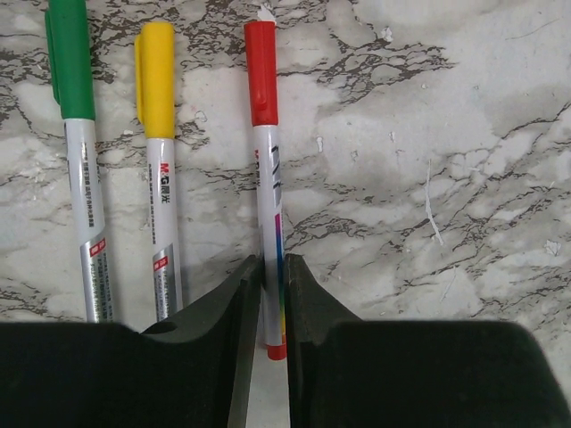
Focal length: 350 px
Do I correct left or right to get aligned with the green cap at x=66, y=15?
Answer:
left
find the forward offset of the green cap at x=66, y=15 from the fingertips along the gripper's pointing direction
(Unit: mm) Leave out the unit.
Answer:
49
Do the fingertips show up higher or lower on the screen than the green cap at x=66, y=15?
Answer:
lower
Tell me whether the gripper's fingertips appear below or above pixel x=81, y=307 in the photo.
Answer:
above
